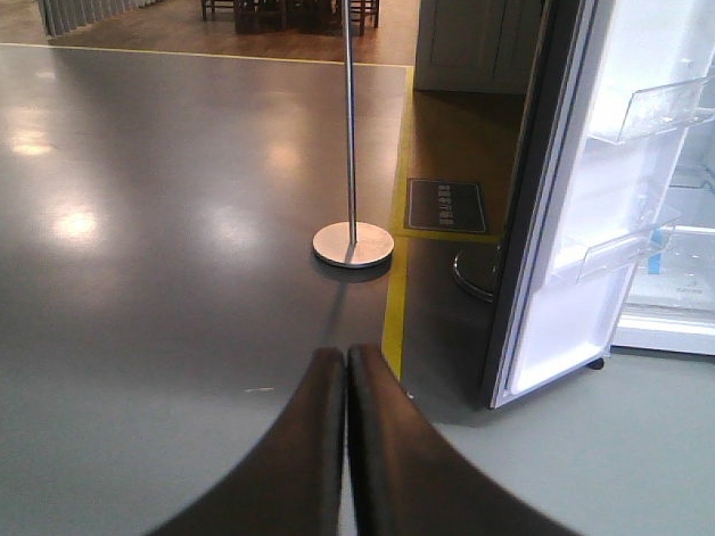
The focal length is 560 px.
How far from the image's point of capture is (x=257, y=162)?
2494 mm

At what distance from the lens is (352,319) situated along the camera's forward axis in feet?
5.165

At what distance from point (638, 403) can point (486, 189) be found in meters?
1.152

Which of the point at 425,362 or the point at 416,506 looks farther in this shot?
the point at 425,362

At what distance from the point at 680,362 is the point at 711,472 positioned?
33.6cm

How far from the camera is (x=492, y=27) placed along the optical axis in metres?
3.317

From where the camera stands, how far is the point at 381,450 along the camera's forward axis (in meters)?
0.079

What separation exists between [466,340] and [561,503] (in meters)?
0.477

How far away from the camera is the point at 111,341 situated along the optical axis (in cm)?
147.8

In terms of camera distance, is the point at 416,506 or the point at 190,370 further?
the point at 190,370

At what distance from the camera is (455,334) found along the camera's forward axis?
1.529m

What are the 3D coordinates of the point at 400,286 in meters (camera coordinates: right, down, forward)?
(0.129, 0.055, 1.713)

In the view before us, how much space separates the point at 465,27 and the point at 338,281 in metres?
2.290

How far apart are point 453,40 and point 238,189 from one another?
6.122 feet

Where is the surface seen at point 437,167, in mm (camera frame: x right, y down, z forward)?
(353, -442, 2469)

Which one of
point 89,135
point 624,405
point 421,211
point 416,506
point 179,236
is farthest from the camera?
point 89,135

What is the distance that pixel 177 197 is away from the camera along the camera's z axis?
2194mm

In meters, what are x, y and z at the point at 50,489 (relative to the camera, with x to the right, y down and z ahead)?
(-0.600, 0.433, 1.116)

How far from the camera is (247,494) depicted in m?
0.068

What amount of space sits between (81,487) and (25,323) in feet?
2.026

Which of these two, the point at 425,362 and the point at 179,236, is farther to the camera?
the point at 179,236

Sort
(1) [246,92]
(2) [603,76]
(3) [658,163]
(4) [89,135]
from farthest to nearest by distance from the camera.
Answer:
(1) [246,92]
(4) [89,135]
(3) [658,163]
(2) [603,76]

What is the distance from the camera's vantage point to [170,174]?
2374mm
